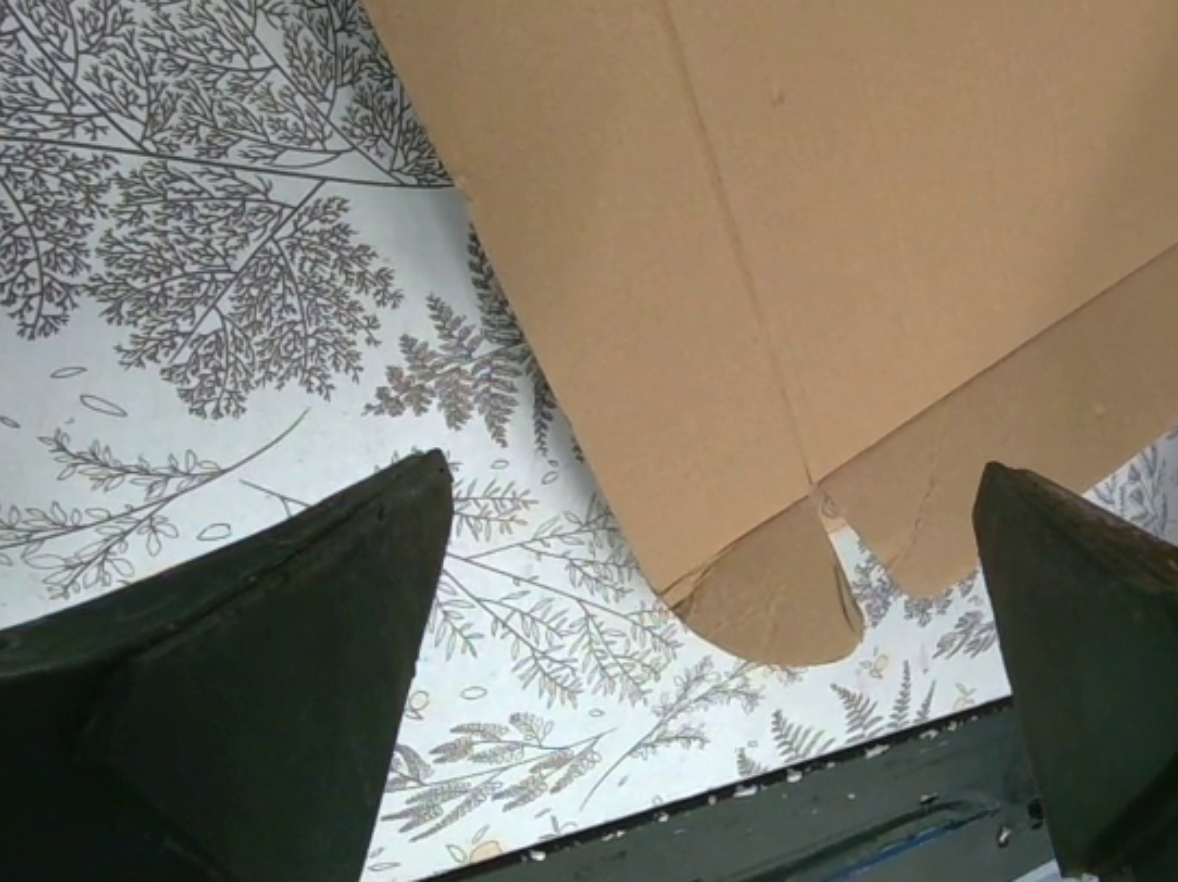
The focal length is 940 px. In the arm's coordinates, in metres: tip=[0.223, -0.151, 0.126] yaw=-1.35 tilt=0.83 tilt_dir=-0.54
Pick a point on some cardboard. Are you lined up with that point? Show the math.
Cardboard: pixel (800, 68)
Going straight down, the gripper lands at: (442, 333)
Gap right in the image: about 0.076 m
Gap up in the image: about 0.065 m
Image right, in the arm's axes = (cos(yaw), sin(yaw)) = (cos(-1.35), sin(-1.35)) = (0.219, -0.976)
Image up, in the arm's axes = (-sin(yaw), cos(yaw)) = (0.976, 0.219)
Move = gap right * image right + gap up * image up = 0.076 * (0.219, -0.976) + 0.065 * (0.976, 0.219) = (0.080, -0.060) m
Goal = tip + move = (0.223, -0.151) + (0.080, -0.060) = (0.303, -0.211) m
Length of the move = sqrt(0.080^2 + (-0.060)^2) = 0.100 m
Lined up (within 0.02 m)? 0.100 >= 0.02, so no
